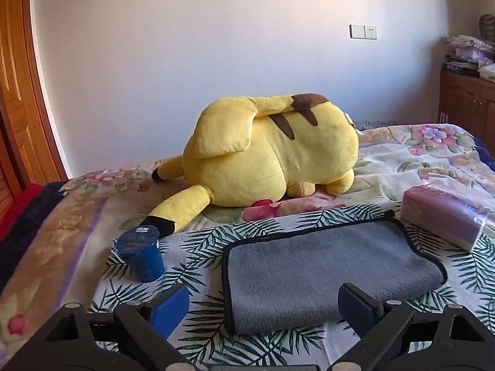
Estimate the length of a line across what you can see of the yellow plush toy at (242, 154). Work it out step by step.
Actual span ≈ 21.5 cm
Endpoints: (229, 97), (254, 202)
Span in pixels = √((254 − 229)² + (202 − 97)²) = 108 px
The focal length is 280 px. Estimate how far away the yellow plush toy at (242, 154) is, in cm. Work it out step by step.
Distance from the camera = focal length × actual span / span in pixels = 280 × 21.5 / 108 = 55.7 cm
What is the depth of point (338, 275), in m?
0.354
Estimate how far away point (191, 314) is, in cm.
33.1
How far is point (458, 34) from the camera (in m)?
1.188
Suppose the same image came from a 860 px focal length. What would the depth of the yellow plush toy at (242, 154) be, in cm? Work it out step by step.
Distance from the camera = focal length × actual span / span in pixels = 860 × 21.5 / 108 = 171.2 cm
